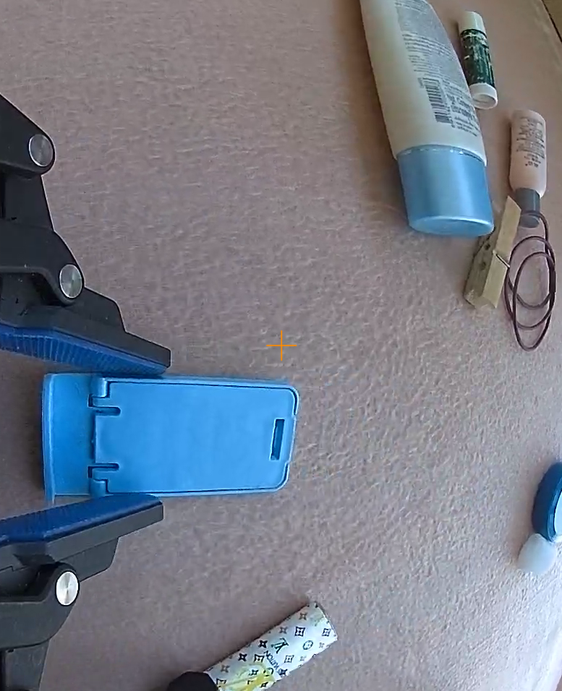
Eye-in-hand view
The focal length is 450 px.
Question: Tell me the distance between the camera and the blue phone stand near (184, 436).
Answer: Looks like 12.4 cm.

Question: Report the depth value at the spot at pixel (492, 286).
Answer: Estimated at 17.9 cm.

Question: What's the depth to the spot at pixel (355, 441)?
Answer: Roughly 15.9 cm.

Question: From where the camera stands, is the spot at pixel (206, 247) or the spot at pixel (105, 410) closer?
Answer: The spot at pixel (105, 410) is nearer the lens.

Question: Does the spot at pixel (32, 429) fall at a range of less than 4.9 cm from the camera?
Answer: no

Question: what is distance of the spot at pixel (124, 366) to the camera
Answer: The camera is 10.9 cm from the spot at pixel (124, 366).

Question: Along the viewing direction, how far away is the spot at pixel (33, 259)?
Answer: About 7.0 cm.

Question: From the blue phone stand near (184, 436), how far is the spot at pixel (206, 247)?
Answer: Just about 5.8 cm.

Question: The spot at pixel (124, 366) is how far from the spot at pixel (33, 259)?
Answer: roughly 4.5 cm

